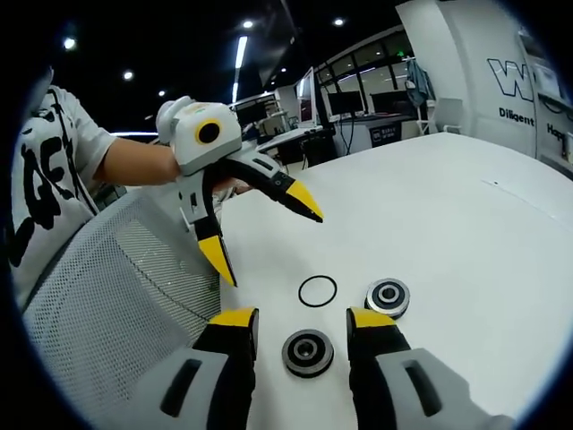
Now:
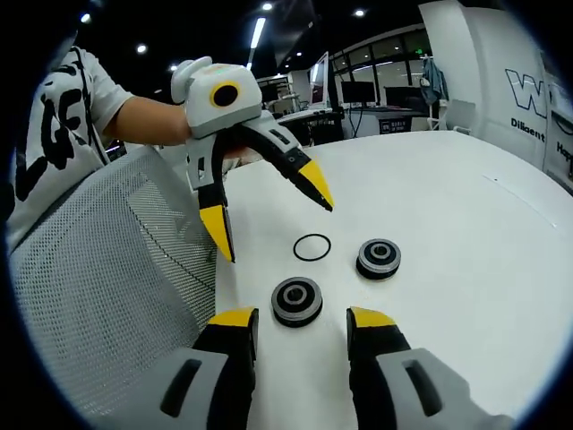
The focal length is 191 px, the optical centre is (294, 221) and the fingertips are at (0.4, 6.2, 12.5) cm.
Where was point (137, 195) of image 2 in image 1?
[132, 243]
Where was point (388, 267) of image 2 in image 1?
[397, 310]
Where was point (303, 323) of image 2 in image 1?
[315, 374]
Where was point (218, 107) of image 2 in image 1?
[203, 144]
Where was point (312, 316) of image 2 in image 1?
[323, 368]
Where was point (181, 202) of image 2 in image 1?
[177, 243]
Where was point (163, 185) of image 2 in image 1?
[157, 229]
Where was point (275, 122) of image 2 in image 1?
[257, 150]
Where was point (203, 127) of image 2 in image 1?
[191, 164]
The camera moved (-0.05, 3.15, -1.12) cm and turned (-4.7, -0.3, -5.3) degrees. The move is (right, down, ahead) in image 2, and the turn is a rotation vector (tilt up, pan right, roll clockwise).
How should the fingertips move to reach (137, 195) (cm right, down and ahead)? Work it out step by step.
In image 1: (132, 243)
Lens distortion: too large to triangulate
Depth ≈ 17.7 cm
Right of the camera ≈ -19.7 cm
Down from the camera ≈ -3.2 cm
Offset = (right, down, depth) - fingertips = (-19.7, -3.2, 17.7) - (0.4, 6.2, 12.5) = (-20.1, -9.4, 5.2) cm
If I closed now, would that point be between the fingertips? no
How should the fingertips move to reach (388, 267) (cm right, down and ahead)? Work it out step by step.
In image 1: (397, 310)
Lens distortion: too large to triangulate
Depth ≈ 14.9 cm
Right of the camera ≈ 8.1 cm
Down from the camera ≈ 4.0 cm
Offset = (right, down, depth) - fingertips = (8.1, 4.0, 14.9) - (0.4, 6.2, 12.5) = (7.7, -2.2, 2.4) cm
If I closed now, would that point be between the fingertips? no
